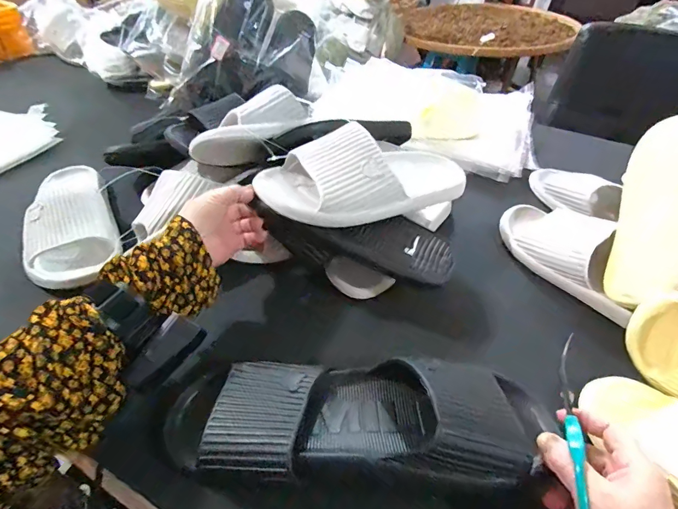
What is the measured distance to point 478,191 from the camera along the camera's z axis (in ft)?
2.204

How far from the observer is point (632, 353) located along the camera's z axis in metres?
0.408

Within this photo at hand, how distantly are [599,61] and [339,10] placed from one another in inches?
69.92

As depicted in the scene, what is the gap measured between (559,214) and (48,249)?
0.695 metres

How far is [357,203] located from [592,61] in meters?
1.053

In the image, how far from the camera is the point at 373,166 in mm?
436

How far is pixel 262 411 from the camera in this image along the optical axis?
321mm

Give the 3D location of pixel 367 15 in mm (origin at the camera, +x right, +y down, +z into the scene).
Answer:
(177, -1500, 2436)

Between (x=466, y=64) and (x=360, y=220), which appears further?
(x=466, y=64)

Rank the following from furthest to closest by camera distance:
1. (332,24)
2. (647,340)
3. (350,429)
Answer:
(332,24), (647,340), (350,429)

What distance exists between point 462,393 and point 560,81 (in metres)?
1.200

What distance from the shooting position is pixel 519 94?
862 mm

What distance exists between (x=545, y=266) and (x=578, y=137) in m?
0.509

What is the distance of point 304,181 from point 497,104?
602 mm

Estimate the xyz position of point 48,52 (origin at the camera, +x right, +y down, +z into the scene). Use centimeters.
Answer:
(-79.5, -55.1, 106.0)

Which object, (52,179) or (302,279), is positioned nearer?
(302,279)

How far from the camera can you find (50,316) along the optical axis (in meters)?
0.304

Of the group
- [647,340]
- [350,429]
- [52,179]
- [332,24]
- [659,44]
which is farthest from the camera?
[332,24]

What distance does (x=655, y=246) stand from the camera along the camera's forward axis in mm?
451

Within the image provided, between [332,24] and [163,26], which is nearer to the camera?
[163,26]

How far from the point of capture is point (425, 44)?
2510 mm

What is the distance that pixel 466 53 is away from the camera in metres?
2.509

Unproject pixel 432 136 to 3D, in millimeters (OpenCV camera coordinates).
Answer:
(183, -231, 758)
